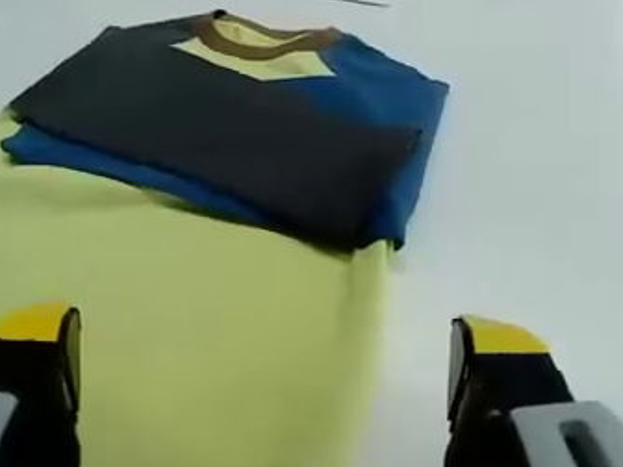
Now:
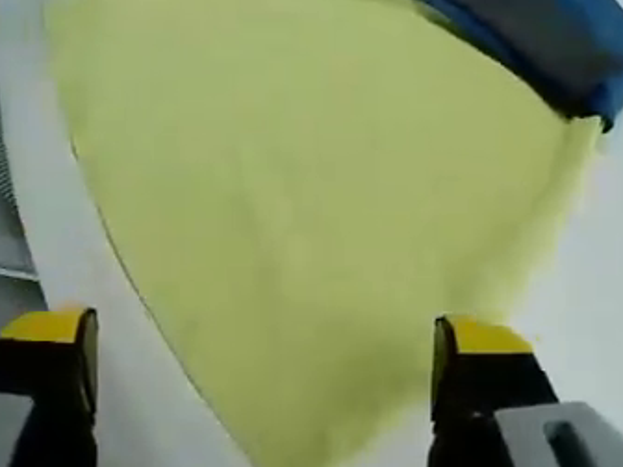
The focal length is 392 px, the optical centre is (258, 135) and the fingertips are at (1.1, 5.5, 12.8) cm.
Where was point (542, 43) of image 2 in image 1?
[293, 185]
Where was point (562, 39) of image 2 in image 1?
[322, 158]
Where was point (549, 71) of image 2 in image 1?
[309, 217]
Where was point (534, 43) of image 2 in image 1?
[284, 190]
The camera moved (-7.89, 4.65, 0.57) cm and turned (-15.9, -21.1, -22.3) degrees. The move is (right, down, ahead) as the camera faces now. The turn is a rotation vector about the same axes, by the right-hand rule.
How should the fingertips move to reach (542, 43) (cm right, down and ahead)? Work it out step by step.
Match in image 1: (293, 185)
Lens distortion: too large to triangulate
Depth by eye ≈ 19.3 cm
Right of the camera ≈ 17.7 cm
Down from the camera ≈ -5.7 cm
From the fingertips = (right, down, depth) - fingertips = (17.7, -5.7, 19.3) - (1.1, 5.5, 12.8) = (16.6, -11.2, 6.5) cm
Is that point where the fingertips would close? no
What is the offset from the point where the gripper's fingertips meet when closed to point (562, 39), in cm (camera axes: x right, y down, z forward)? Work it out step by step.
Match in image 1: (322, 158)
Lens distortion: too large to triangulate
Depth by eye ≈ 19.3 cm
Right of the camera ≈ 19.8 cm
Down from the camera ≈ -6.2 cm
From the fingertips = (right, down, depth) - fingertips = (19.8, -6.2, 19.3) - (1.1, 5.5, 12.8) = (18.7, -11.7, 6.5) cm
Is that point where the fingertips would close? no
